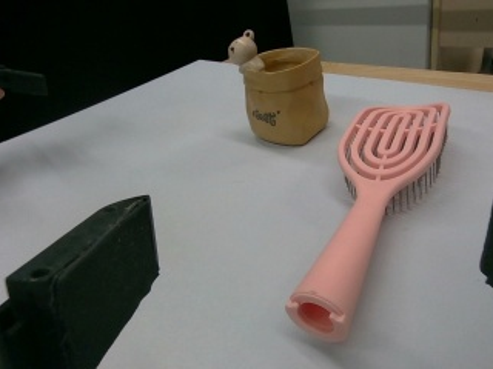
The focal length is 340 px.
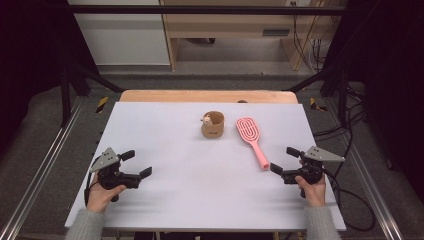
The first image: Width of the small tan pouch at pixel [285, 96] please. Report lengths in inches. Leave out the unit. 3.0
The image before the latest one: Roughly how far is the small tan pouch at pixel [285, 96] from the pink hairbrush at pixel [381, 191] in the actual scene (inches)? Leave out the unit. 5.3
